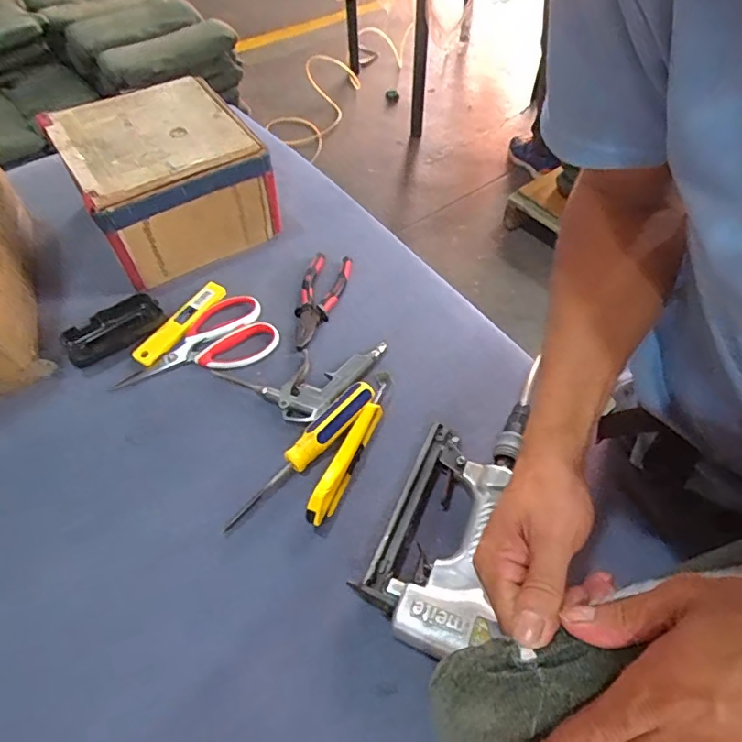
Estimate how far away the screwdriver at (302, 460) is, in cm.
51.1
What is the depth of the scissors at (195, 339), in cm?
59.8
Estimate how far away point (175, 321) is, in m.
0.614
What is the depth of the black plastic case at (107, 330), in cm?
60.2
